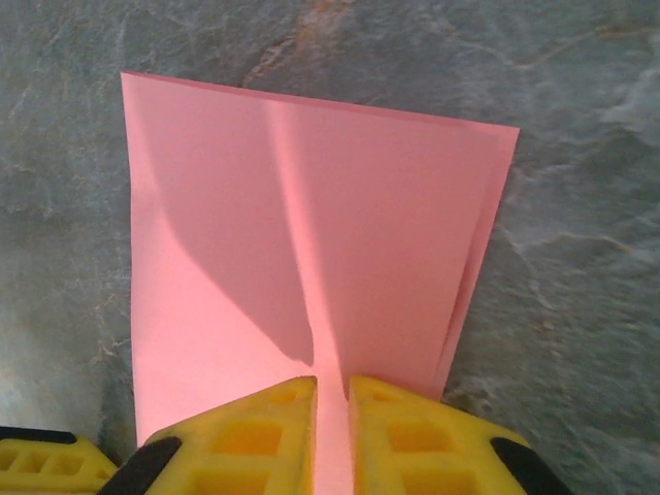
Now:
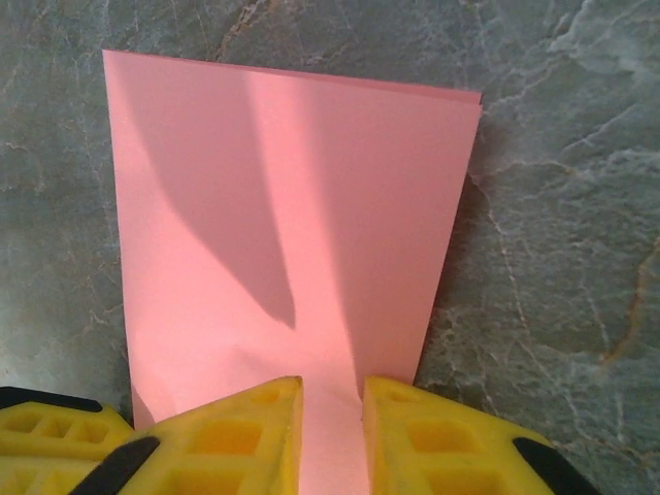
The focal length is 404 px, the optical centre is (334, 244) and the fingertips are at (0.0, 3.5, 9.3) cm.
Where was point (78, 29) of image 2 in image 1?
[91, 57]
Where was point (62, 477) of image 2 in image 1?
out of view
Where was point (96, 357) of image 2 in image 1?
[104, 388]
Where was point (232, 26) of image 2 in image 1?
[254, 67]
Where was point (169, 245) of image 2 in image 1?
[183, 271]
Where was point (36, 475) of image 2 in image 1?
out of view
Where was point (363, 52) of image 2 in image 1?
[396, 105]
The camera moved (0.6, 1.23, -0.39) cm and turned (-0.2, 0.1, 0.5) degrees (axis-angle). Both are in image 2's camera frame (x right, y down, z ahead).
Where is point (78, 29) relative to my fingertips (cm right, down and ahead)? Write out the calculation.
In image 1: (91, 57)
Lens distortion: small
With the camera's turn undone = (91, 57) rotated by (0.2, -0.1, -0.5) degrees = (88, 57)
Parallax in y = 57 - 29 = 28 px
Pixels from centre = 57 - 244 = -187 px
Depth = (focal length * move down - pixels from centre * move ahead) / parallax = (404 * 1.23 - (-187) * (-0.39)) / 28 = (496.92 - 72.93) / 28 = 423.99 / 28 = 15.1 cm
Right of the camera = (x - centre x) * depth / focal length = (78 - 334) * 15.1 / 404 = -9.6 cm
Down from the camera = (y - centre y) * depth / focal length = (29 - 244) * 15.1 / 404 = -8.0 cm
Offset = (right, down, depth) - fingertips = (-9.6, -8.0, 15.1) - (0.0, 3.5, 9.3) = (-9.6, -11.5, 5.8) cm
Would closing now pinch that exact spot? no
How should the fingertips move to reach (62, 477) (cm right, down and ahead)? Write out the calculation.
In image 1: out of view, so can't triangulate
Depth ~ 12.9 cm
Right of the camera = (x - centre x) * depth / focal length = (62 - 334) * 12.9 / 404 = -8.7 cm
Down from the camera = (y - centre y) * depth / focal length = (477 - 244) * 12.9 / 404 = 7.4 cm
Offset = (right, down, depth) - fingertips = (-8.7, 7.4, 12.9) - (0.0, 3.5, 9.3) = (-8.7, 3.9, 3.6) cm
Would closing now pinch that exact spot? no
